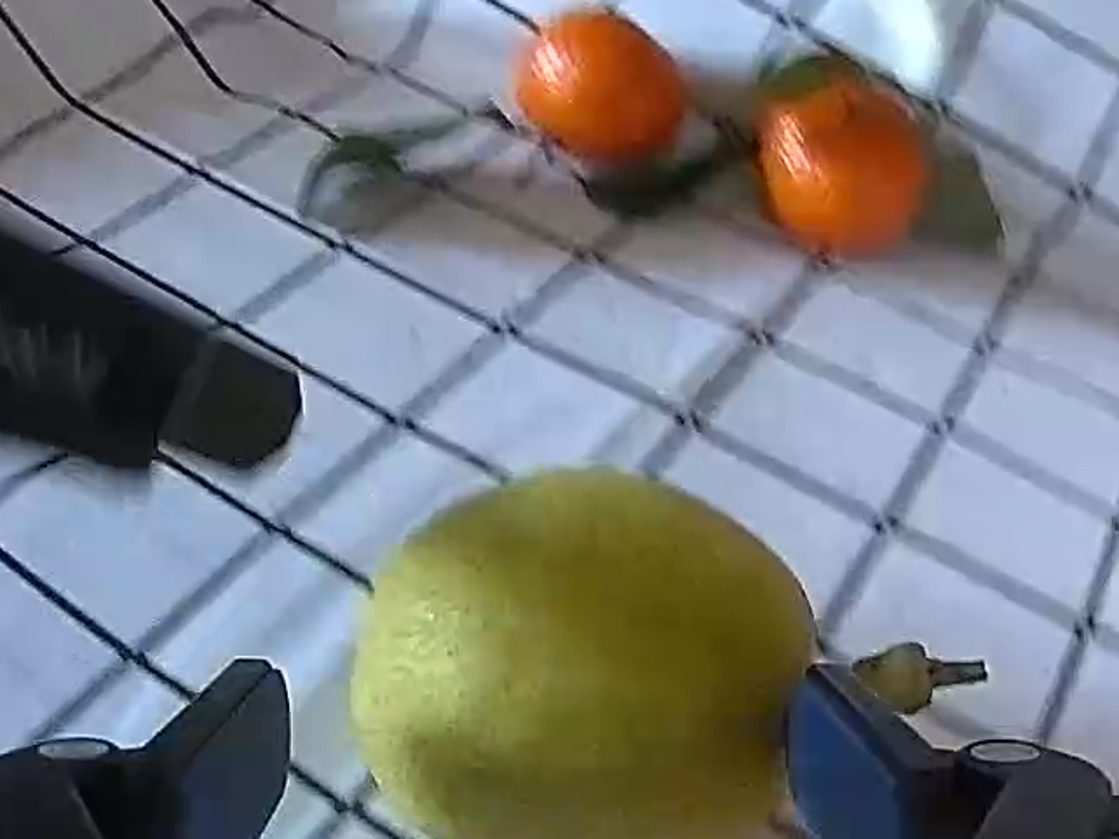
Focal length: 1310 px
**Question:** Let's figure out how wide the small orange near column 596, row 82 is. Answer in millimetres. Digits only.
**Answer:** 45

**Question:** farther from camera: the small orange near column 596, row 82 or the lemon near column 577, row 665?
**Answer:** small orange

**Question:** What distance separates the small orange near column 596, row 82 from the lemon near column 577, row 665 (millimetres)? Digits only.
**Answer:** 225

